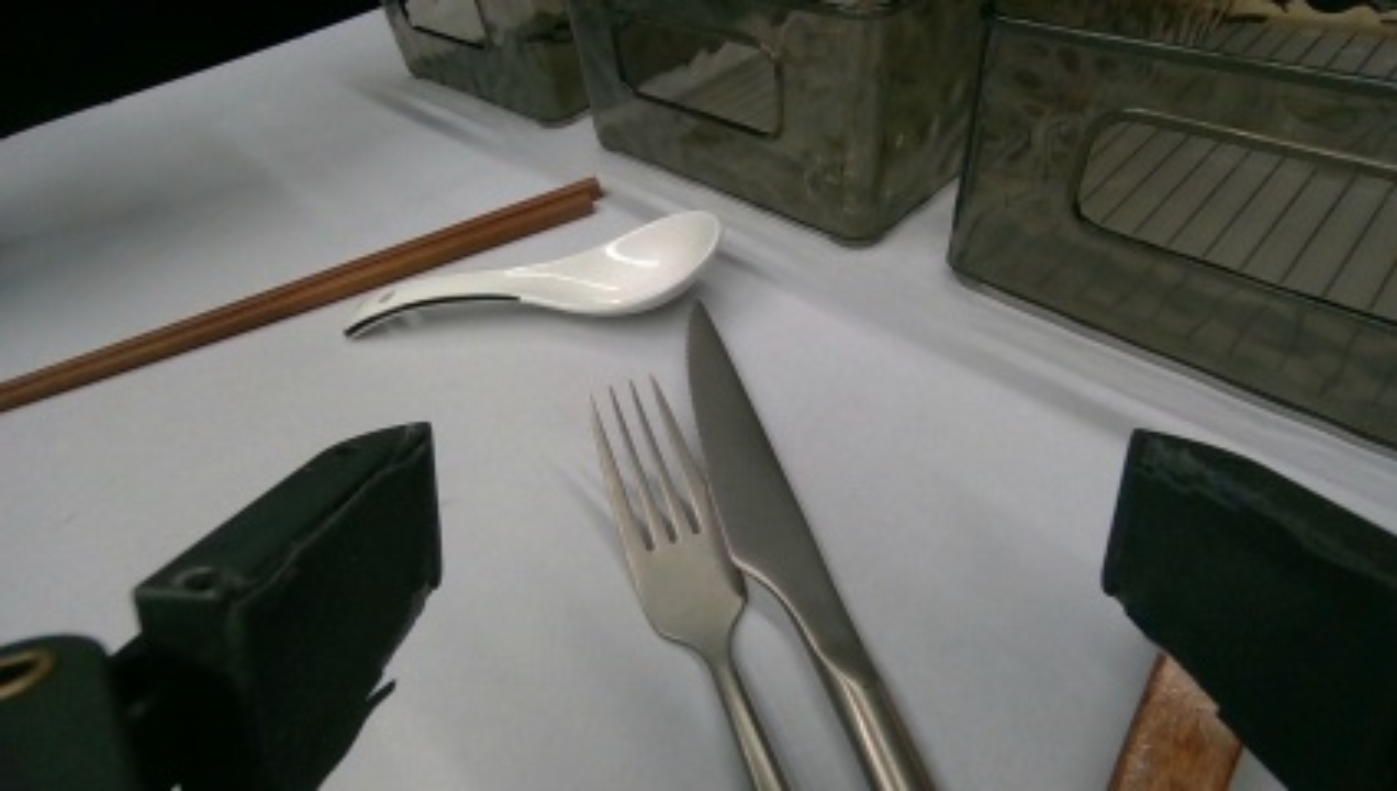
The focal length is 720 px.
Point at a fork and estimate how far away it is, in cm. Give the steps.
Pixel: (686, 578)
Edges: (642, 609), (738, 574)
Span in pixels = sqrt((738 - 642)^2 + (609 - 574)^2) = 102 px
Actual span ≈ 2.3 cm
Distance from the camera = focal length * actual span / span in pixels = 720 * 2.3 / 102 = 16.2 cm
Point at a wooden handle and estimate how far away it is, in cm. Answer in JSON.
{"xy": [1181, 749], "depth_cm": 11.8}
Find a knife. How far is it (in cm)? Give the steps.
Pixel: (772, 548)
Edges: (751, 575), (814, 546)
Span in pixels = sqrt((814 - 751)^2 + (575 - 546)^2) = 69 px
Actual span ≈ 1.6 cm
Distance from the camera = focal length * actual span / span in pixels = 720 * 1.6 / 69 = 16.7 cm
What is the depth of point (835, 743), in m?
0.134
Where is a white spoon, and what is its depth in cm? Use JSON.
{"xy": [614, 281], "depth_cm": 22.8}
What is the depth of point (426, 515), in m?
0.079
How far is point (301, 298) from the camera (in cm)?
25.9
